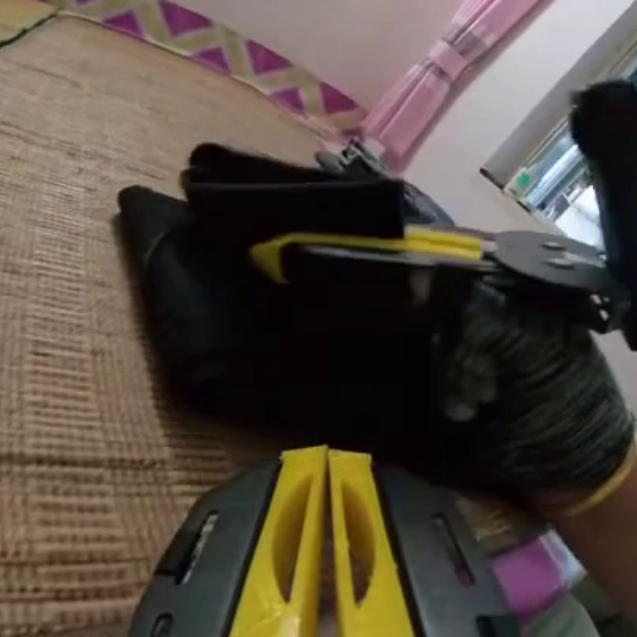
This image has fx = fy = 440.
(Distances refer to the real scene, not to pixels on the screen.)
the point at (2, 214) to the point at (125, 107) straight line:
45.3 centimeters
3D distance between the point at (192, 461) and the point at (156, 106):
75.2 centimeters
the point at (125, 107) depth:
65.5 centimeters
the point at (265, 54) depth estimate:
194.8 centimeters
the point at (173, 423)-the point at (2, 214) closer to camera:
the point at (173, 423)
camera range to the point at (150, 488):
19.5 centimeters
